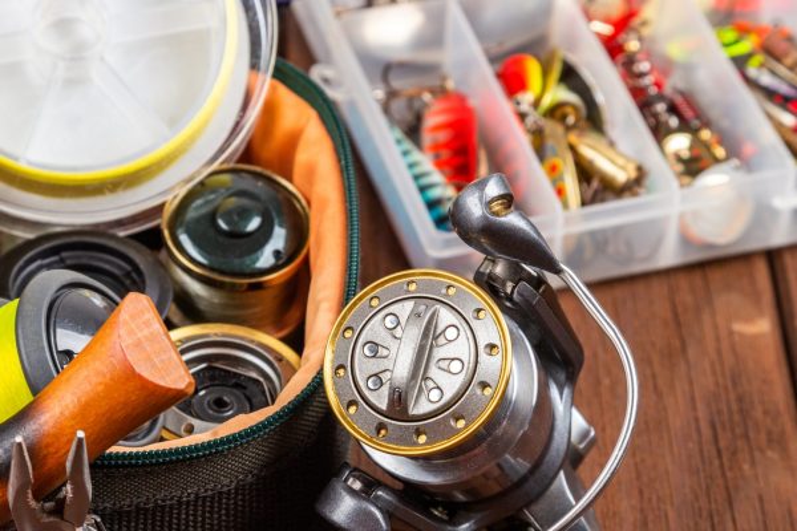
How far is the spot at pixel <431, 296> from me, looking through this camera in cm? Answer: 63.7
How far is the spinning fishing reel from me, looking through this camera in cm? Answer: 62.2
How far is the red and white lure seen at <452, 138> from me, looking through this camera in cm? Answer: 82.7
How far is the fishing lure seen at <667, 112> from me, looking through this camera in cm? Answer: 84.9
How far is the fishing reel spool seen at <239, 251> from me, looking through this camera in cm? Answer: 73.5
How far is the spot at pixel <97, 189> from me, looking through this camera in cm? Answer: 73.3
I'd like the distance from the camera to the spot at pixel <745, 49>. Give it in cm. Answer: 86.1
